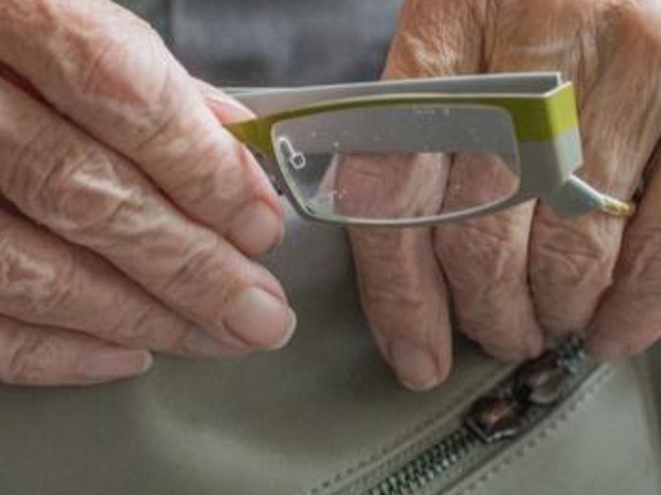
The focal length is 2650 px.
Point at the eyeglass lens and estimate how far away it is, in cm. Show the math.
Position in the image: (400, 162)
Endpoints: (277, 162), (518, 162)
Span in the image = 518 − 277 = 241 px
True span ≈ 4.8 cm
Distance = focal length × true span ÷ span in the image = 2650 × 4.8 ÷ 241 = 52.8 cm
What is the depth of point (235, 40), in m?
0.645
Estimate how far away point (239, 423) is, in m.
0.555
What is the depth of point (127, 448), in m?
0.547
